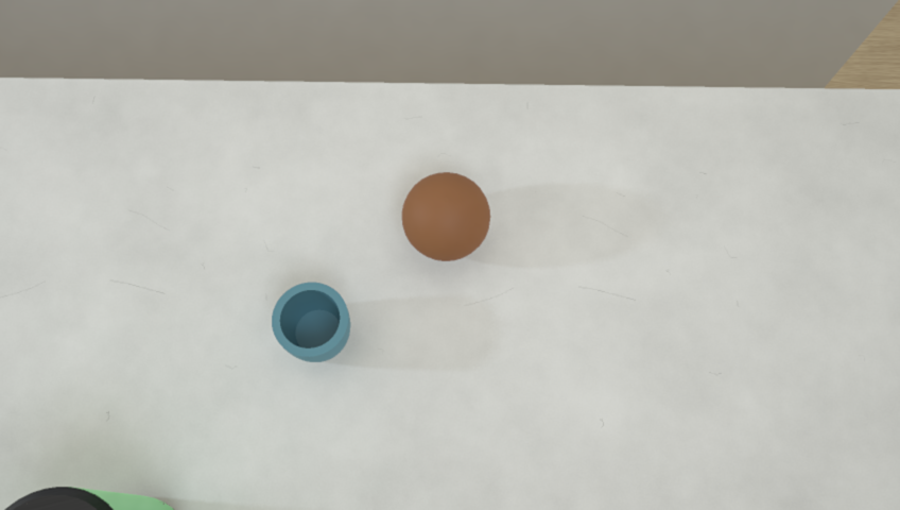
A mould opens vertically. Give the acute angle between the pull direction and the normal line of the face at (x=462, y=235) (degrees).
51 degrees
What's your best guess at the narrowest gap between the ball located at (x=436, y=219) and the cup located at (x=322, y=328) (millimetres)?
56 mm
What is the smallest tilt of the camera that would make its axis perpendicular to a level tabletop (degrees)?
19 degrees
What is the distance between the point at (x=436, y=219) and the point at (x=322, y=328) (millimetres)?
104 mm
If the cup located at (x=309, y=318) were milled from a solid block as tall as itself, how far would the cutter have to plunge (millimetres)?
34 mm
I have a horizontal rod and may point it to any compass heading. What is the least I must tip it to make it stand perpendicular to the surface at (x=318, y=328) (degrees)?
90 degrees
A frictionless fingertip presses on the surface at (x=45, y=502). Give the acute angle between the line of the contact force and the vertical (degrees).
1 degree
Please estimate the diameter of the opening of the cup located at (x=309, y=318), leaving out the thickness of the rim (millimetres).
36 mm
